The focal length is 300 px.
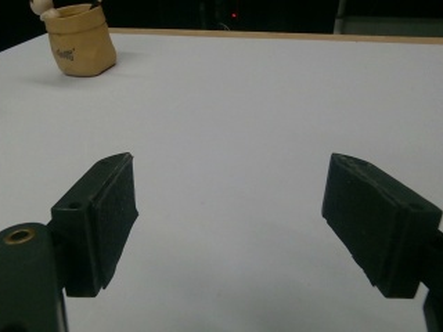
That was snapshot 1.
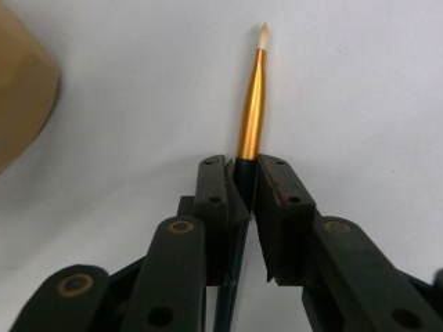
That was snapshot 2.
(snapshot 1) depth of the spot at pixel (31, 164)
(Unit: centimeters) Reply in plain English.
Roughly 25 cm from the viewpoint.

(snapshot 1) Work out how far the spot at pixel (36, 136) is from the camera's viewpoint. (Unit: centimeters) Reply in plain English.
29 cm, roughly.

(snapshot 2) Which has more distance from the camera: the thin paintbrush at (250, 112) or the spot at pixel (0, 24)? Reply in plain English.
The thin paintbrush at (250, 112), by depth.

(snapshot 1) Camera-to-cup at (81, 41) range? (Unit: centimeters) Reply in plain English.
Maybe 37 cm.

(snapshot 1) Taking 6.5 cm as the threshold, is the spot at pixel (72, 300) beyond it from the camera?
yes

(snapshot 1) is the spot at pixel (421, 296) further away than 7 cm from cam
yes

